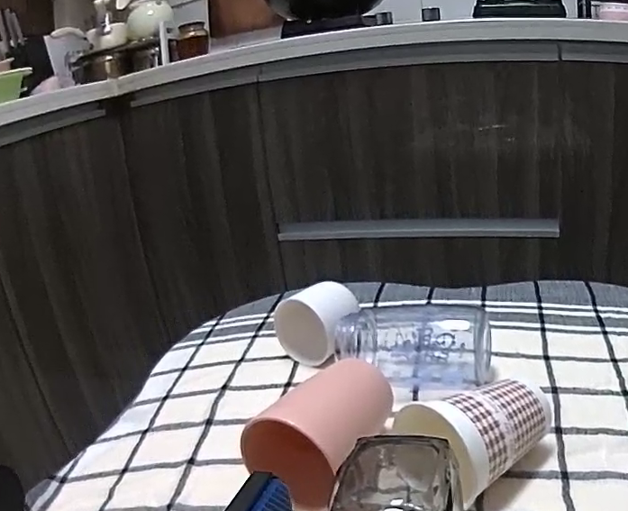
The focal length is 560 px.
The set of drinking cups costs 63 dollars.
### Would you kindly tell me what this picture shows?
It shows a group of cups and clear containers on a checked cloth in a kitchen.

### For this image, determine the depth of the pink cup at (x=315, y=436). Answer in a sentence.
The depth is 31.8 centimetres.

### depth check: the spot at (x=209, y=7) vs the spot at (x=222, y=132), which is farther
Tell me briefly.
The spot at (x=209, y=7), by depth.

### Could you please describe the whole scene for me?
Several cups and clear containers lie on a surface covered with a black and white checked cloth. Behind them are dark wood-grain kitchen cabinets with a pale countertop. Various kitchen items stand along the counter.

### Report the depth value at the plaid paper cup at (x=482, y=432). Answer in a sentence.
The depth is 30.1 centimetres.

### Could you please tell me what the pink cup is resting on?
A checked cloth

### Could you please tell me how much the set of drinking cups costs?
The set of drinking cups costs 63 dollars.

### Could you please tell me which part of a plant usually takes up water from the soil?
The roots usually take up water from the soil.

